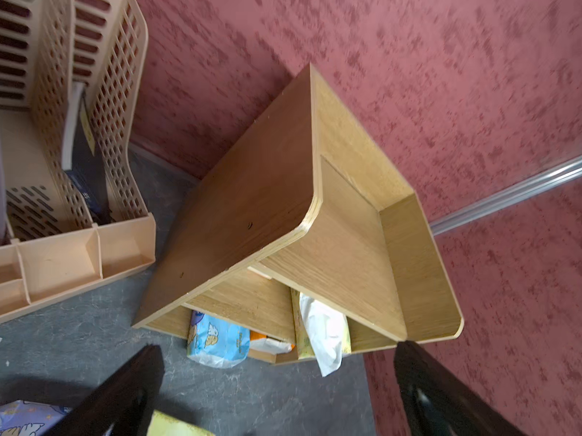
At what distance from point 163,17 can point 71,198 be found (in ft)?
1.007

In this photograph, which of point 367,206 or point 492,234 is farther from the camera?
point 492,234

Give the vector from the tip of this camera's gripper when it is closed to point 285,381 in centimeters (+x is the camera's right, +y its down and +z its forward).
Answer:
(-1.0, 30.9, 48.1)

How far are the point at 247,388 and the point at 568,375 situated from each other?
717mm

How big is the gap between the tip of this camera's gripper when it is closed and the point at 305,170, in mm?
148

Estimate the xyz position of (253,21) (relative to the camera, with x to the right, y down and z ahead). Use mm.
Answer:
(-61, -296, 388)

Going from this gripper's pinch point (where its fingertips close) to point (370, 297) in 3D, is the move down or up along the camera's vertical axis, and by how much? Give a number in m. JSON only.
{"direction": "down", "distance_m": 0.055}

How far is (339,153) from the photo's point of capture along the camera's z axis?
1.413 feet

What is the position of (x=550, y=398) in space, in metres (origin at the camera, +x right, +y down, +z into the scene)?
(0.588, 0.384, 0.586)

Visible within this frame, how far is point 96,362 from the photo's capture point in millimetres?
349

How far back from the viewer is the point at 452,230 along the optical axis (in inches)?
33.67

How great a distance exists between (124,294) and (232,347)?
0.688 feet

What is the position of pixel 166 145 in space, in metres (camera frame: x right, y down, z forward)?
(-0.301, -0.163, 0.572)

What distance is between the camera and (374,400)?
81.8cm

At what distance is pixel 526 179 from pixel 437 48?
1.790 ft

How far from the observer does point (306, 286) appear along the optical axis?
259 millimetres

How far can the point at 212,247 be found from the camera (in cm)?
29.0

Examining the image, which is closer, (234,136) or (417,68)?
(417,68)

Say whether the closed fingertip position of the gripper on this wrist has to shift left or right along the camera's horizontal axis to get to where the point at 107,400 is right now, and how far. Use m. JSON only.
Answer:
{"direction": "left", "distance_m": 0.046}

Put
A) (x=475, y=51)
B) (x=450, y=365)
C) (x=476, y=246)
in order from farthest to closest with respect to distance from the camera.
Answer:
1. (x=476, y=246)
2. (x=450, y=365)
3. (x=475, y=51)

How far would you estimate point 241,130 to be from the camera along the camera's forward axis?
0.550 metres

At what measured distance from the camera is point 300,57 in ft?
1.424

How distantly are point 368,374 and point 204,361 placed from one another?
66.7cm

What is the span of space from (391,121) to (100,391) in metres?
0.604

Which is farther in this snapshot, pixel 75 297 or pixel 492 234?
pixel 492 234

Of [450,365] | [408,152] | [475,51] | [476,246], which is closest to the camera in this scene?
[475,51]

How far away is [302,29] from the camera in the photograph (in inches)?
15.73
